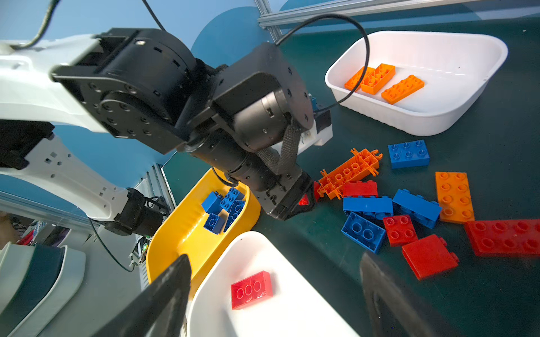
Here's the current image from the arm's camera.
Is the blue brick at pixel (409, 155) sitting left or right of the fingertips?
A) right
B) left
A) right

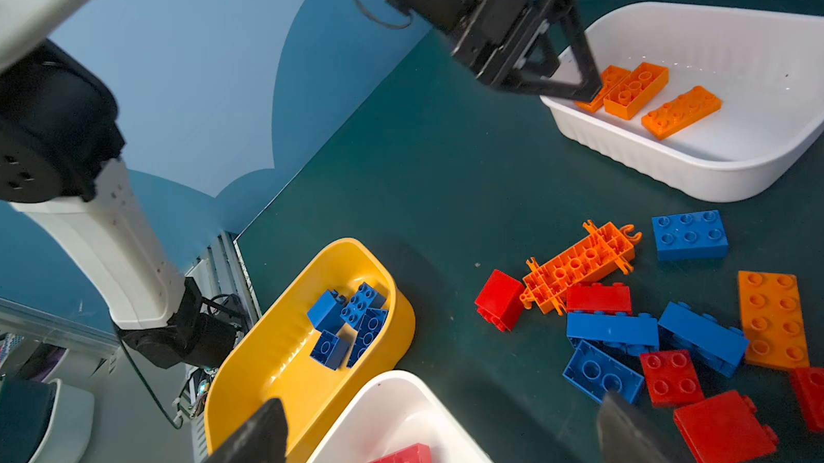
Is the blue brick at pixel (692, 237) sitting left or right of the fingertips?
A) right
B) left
A) right

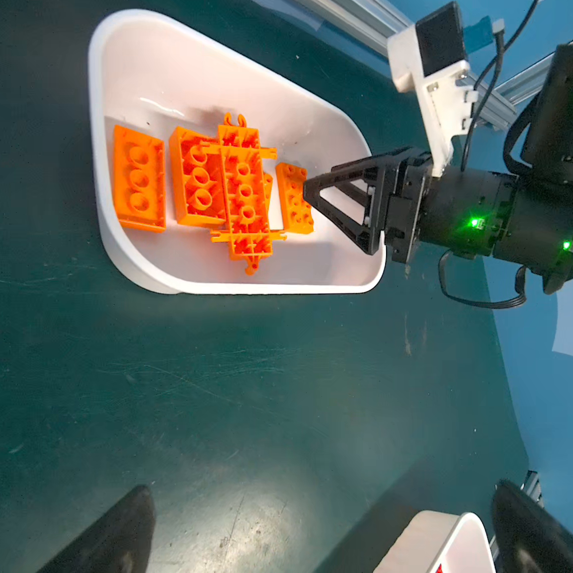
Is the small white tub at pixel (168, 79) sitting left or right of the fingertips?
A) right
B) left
B) left

